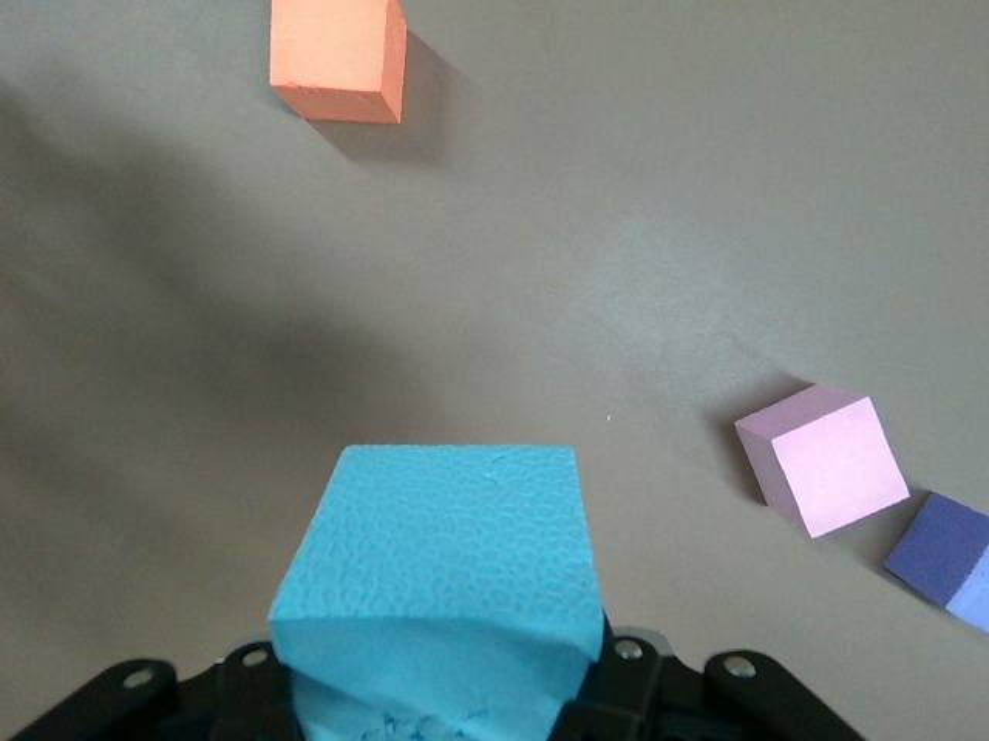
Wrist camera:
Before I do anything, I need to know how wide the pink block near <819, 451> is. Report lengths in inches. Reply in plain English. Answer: A gripper closing on the pink block near <819, 451> needs an opening of about 3.0in.
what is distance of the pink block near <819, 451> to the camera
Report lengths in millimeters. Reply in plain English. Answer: Measured from the camera, the pink block near <819, 451> is 330mm away.
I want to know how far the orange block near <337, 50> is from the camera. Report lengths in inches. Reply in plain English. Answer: From the lens, the orange block near <337, 50> is about 12.4in away.
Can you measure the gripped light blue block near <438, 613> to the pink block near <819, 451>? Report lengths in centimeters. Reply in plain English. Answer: The distance of the gripped light blue block near <438, 613> from the pink block near <819, 451> is about 29.4cm.
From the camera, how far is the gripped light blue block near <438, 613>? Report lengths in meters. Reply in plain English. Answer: Seen from the camera, the gripped light blue block near <438, 613> lies at a depth of 0.105m.
